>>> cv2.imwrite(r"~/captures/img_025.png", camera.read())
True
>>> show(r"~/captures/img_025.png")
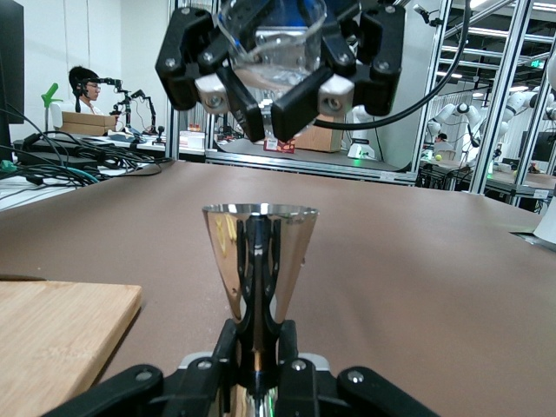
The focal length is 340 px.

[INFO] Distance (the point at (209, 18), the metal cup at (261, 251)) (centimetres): 19.5
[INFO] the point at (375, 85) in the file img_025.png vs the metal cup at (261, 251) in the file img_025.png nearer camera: metal cup at (261, 251) in the file img_025.png
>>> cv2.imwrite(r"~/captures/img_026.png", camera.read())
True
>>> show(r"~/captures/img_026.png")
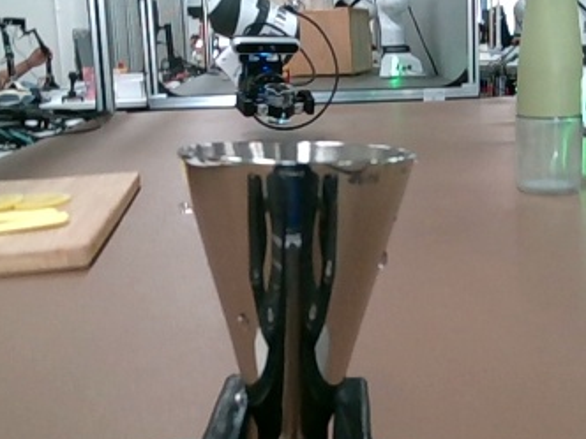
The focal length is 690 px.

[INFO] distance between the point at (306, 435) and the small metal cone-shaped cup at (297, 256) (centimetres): 3.9
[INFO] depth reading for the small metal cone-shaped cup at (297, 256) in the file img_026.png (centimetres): 11.4
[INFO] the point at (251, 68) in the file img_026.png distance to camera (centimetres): 111.1
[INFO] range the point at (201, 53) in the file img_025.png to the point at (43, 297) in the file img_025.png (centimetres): 22.0
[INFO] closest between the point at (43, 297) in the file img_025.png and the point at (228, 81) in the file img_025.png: point at (228, 81) in the file img_025.png
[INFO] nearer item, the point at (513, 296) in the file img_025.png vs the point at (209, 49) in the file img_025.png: point at (209, 49) in the file img_025.png
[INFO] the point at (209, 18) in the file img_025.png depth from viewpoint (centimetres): 23.1
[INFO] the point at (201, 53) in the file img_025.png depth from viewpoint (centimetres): 22.0
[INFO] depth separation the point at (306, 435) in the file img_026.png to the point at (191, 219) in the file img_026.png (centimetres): 56.1
